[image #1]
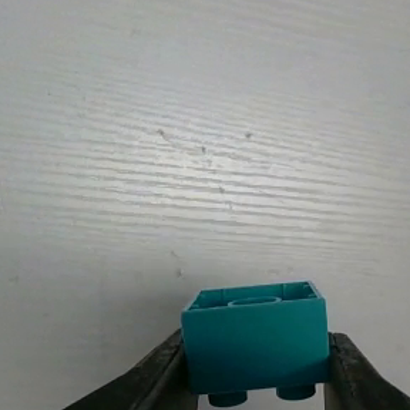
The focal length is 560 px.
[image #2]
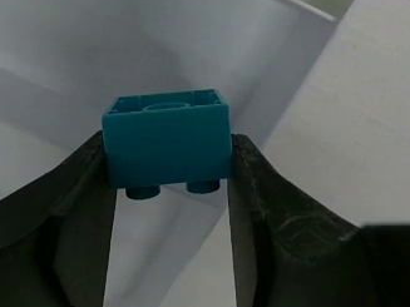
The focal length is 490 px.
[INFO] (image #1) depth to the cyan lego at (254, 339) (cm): 12.5
